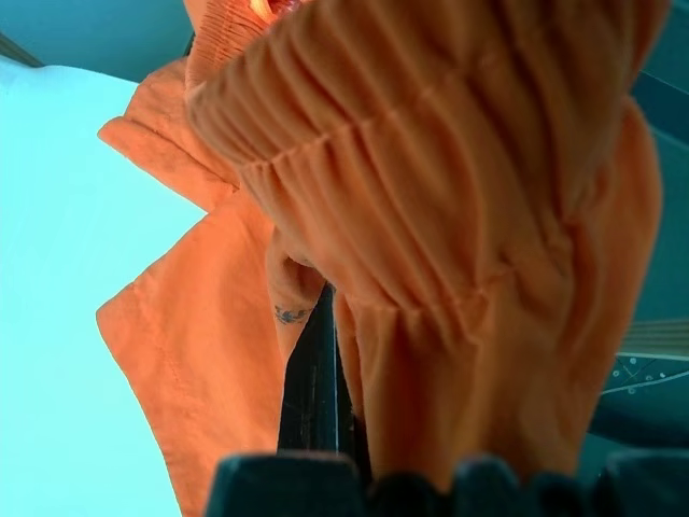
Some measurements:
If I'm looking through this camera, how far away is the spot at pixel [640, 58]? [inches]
3.4 in
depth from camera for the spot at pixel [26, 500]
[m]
0.259 m
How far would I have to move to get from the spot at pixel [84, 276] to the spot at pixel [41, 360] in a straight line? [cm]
6.1 cm
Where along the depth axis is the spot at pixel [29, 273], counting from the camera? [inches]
11.7 in
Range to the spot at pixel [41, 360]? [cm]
27.8 cm
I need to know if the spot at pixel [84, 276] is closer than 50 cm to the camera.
yes
